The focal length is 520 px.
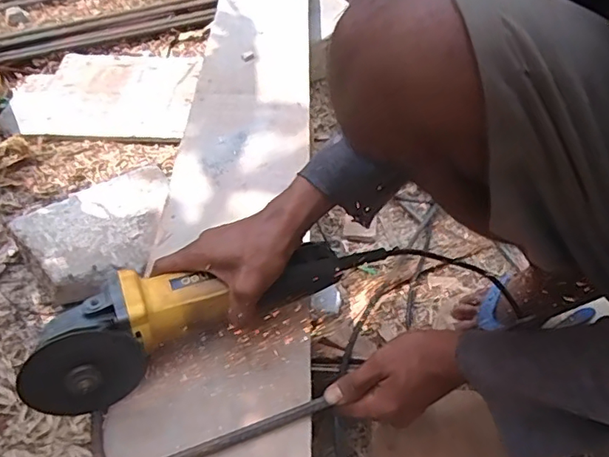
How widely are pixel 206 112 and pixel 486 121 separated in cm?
57.8

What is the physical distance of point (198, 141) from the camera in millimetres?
714

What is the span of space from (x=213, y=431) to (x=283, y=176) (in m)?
0.34

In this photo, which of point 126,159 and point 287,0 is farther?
point 287,0

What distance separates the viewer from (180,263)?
0.47m

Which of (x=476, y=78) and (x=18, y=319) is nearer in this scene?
(x=476, y=78)

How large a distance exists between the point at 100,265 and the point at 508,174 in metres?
0.54

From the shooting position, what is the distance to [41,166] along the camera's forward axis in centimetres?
90.0

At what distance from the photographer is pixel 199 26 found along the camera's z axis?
4.127 feet

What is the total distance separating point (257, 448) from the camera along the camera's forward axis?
17.43 inches

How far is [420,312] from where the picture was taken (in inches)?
27.85

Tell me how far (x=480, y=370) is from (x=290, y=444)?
0.564ft

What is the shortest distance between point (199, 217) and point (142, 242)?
0.12 meters

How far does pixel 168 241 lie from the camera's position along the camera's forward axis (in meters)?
0.59

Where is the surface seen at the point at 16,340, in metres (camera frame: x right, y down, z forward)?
(-0.366, 0.142, 0.653)

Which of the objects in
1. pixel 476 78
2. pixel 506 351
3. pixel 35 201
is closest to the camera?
pixel 476 78

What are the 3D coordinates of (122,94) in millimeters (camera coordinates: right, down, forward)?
(-376, -277, 1064)

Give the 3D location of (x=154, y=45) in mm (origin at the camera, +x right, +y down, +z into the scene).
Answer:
(-353, -431, 1217)

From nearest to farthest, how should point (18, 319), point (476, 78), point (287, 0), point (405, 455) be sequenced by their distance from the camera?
1. point (476, 78)
2. point (405, 455)
3. point (18, 319)
4. point (287, 0)

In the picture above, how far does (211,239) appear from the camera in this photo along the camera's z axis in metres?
0.47

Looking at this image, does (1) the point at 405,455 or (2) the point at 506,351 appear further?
(1) the point at 405,455

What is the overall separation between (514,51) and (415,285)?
529 millimetres

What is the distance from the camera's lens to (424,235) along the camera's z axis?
80.3 centimetres
